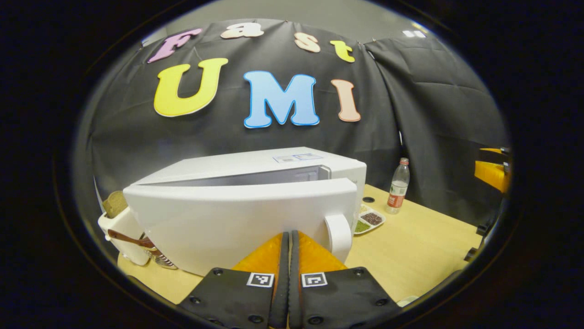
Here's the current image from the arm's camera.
Camera distance of the dish at (x=369, y=220)? Answer: 420 mm
What's the as-the-crow-flies distance from the door at (x=241, y=219) to the bottle at (x=398, y=192)? Answer: 525 mm
Distance of the bottle at (x=398, y=192) from the lens? Answer: 418 mm
How far does the camera sit from the handle at (x=339, y=231)? Answer: 127 mm
Which object has the greater depth, point (x=300, y=82) or point (x=358, y=270)? Answer: Point (x=300, y=82)
What's the depth to point (x=355, y=173)? Answer: 230 mm
